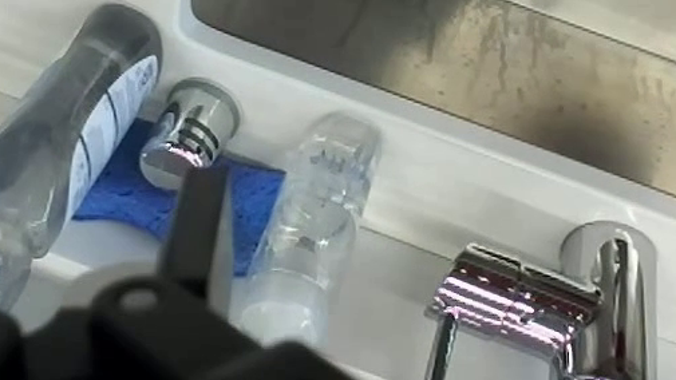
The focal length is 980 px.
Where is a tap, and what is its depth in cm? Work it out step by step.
Position in the image: (570, 315)
Edge pixels: (435, 317), (653, 321)
Apparent size = sqrt((653 - 435)^2 + (321 - 317)^2) = 218 px
Physical size: about 11.5 cm
Distance = focal length * physical size / apparent size = 980 * 11.5 / 218 = 51.7 cm
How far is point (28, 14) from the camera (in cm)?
57.2
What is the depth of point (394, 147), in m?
0.564
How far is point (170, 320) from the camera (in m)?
0.112
